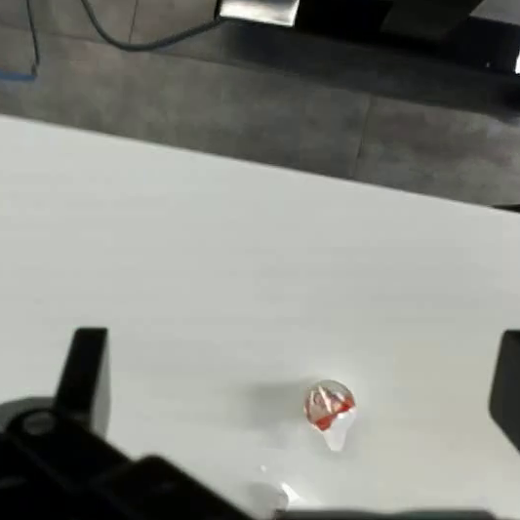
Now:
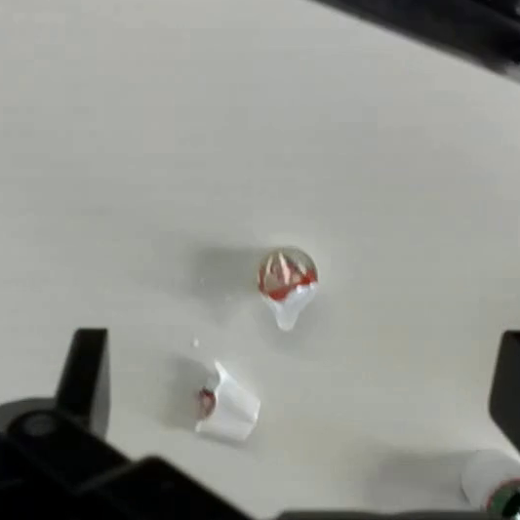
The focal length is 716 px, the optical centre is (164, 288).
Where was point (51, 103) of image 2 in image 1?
[108, 290]
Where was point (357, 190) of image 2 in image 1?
[377, 319]
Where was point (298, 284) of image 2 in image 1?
[339, 411]
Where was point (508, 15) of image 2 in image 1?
[511, 75]
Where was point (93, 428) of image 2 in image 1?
on the gripper
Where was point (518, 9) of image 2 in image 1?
[519, 70]
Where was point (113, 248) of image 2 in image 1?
[178, 399]
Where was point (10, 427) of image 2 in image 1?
on the gripper
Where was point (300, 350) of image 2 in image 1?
[355, 462]
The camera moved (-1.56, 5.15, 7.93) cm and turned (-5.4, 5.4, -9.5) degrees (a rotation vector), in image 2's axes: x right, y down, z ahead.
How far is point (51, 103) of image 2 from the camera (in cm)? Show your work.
Match in image 1: (108, 290)
Lens distortion: small
Without the rotation = (108, 290) rotated by (5.4, -5.4, 9.5) degrees = (45, 207)
Shift in y = 207 - 103 = 104 px
Pixels from centre = 207 - 288 = -81 px
Depth = (focal length * move down - pixels from centre * move ahead) / shift = (716 * 5.15 - (-81) * 7.93) / 104 = (3687.4 - (-642.33)) / 104 = 4329.73 / 104 = 41.6 cm
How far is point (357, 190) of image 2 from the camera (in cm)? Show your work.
Match in image 1: (377, 319)
Lens distortion: small
Without the rotation = (377, 319) rotated by (5.4, -5.4, 9.5) degrees = (303, 280)
Shift in y = 280 - 190 = 90 px
Pixels from centre = 280 - 288 = -8 px
Depth = (focal length * move down - pixels from centre * move ahead) / shift = (716 * 5.15 - (-8) * 7.93) / 90 = (3687.4 - (-63.44)) / 90 = 3750.84 / 90 = 41.7 cm
